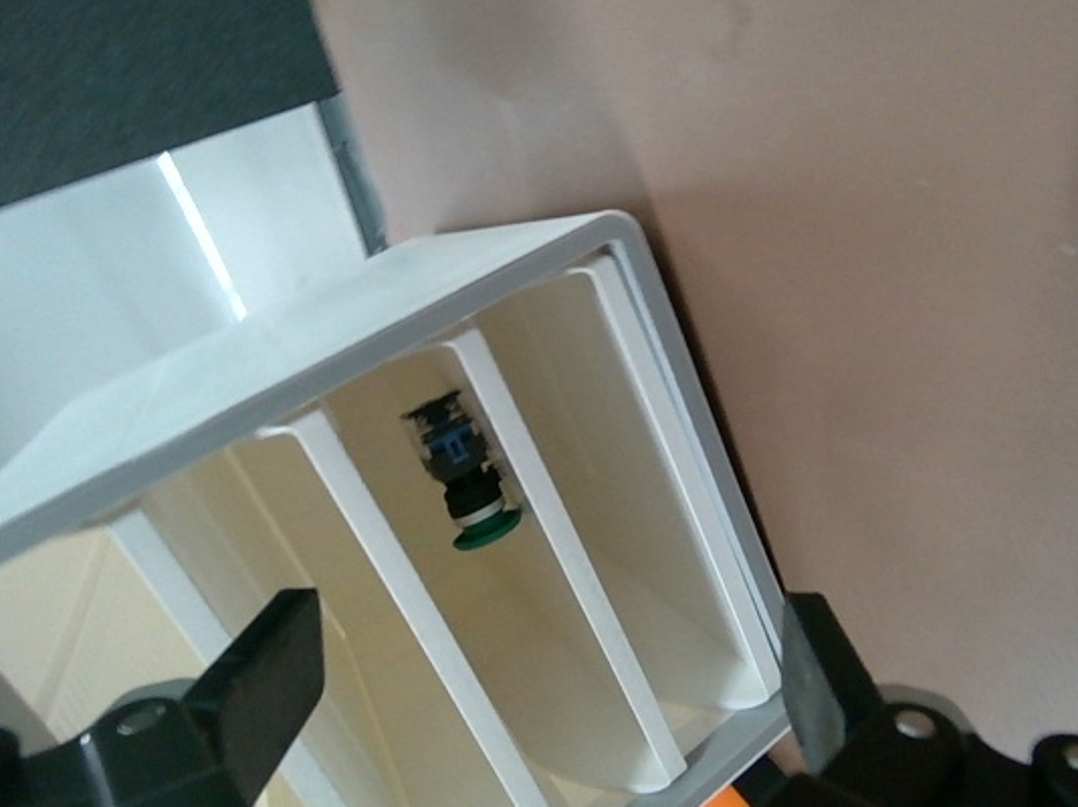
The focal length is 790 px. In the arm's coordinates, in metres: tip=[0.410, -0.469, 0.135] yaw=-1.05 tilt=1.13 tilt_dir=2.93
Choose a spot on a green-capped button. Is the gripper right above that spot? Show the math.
Green-capped button: pixel (469, 495)
Where the gripper would land: (972, 338)
Gap right in the picture ≈ -0.155 m
Gap up in the picture ≈ -0.186 m
Picture right, in the arm's axes = (cos(yaw), sin(yaw)) = (cos(-1.05), sin(-1.05)) = (0.498, -0.867)
Picture up, in the arm's axes = (-sin(yaw), cos(yaw)) = (0.867, 0.498)
Move = gap right * picture right + gap up * picture up = -0.155 * (0.498, -0.867) + (-0.186) * (0.867, 0.498) = (-0.238, 0.042) m
Target = tip + move = (0.410, -0.469) + (-0.238, 0.042) = (0.172, -0.427) m
Length of the move = sqrt((-0.238)^2 + 0.042^2) = 0.242 m
Lined up (within 0.02 m)? 0.242 >= 0.02, so no
